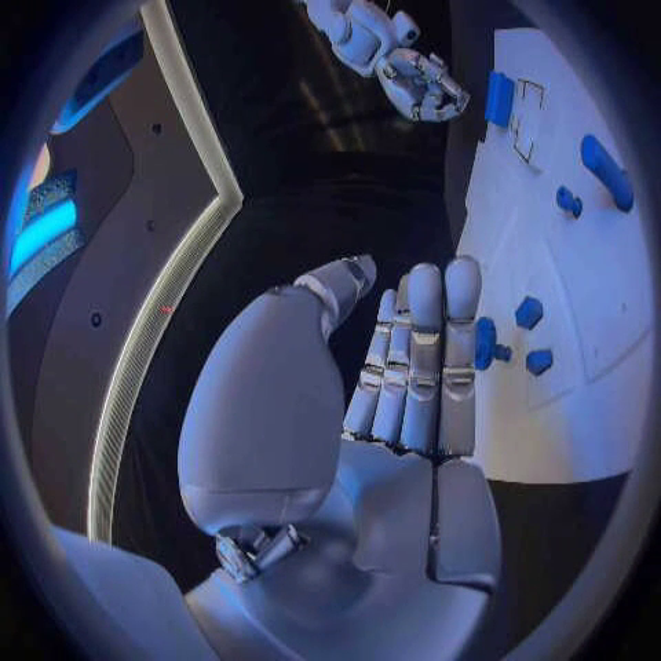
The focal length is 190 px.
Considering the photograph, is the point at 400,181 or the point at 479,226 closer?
the point at 479,226

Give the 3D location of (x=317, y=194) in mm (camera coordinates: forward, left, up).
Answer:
(1079, 92, 691)

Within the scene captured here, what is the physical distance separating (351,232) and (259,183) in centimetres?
95.5

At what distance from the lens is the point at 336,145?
0.920 meters

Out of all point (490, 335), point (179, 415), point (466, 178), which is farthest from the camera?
point (179, 415)

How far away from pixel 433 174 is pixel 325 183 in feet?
2.228

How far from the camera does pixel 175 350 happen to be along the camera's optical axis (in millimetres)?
918

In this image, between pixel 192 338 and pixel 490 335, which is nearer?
pixel 490 335

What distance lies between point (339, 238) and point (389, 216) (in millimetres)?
275

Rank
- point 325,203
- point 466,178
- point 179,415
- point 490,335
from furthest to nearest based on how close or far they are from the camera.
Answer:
1. point 325,203
2. point 179,415
3. point 466,178
4. point 490,335

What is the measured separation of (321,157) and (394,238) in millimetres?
679

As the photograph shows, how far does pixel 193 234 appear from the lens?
3.625 ft

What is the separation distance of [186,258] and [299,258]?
0.926 meters

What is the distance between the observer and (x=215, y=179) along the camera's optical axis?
117.8 centimetres

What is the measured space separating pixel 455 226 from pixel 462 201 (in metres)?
0.067

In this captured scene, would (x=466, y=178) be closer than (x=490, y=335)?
No

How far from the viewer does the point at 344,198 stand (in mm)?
993

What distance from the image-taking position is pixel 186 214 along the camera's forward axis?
3.510ft

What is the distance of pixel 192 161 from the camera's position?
40.71 inches

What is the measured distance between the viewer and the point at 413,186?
35.62 inches

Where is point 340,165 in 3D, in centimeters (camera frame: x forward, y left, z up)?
(100.4, -5.7, 82.4)

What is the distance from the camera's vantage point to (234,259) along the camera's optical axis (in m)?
1.056

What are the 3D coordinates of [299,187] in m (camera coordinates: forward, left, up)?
(1.171, 0.229, 0.804)
